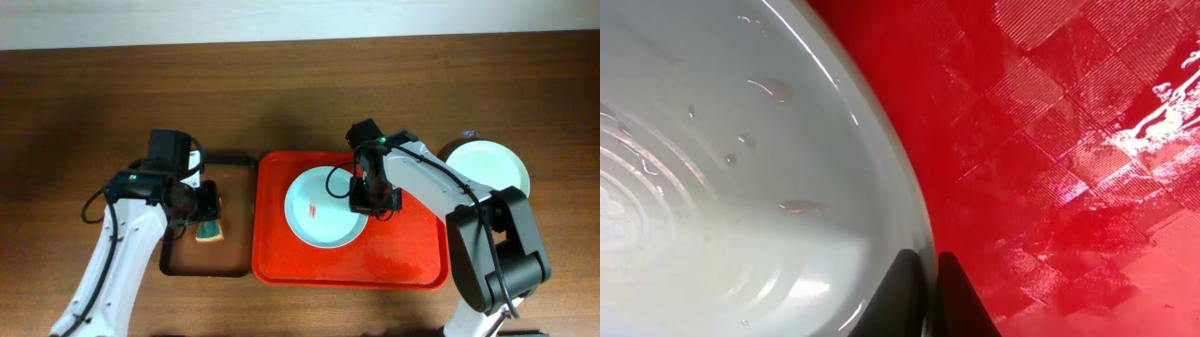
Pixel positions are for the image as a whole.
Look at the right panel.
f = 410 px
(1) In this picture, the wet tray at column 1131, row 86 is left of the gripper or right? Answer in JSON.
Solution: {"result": "right"}
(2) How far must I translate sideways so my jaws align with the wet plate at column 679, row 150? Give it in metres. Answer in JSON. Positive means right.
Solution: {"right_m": -0.061}
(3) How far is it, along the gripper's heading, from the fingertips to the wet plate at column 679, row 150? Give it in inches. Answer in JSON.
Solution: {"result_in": 0.6}
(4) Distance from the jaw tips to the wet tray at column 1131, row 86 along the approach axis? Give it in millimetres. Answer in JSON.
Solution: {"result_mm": 10}
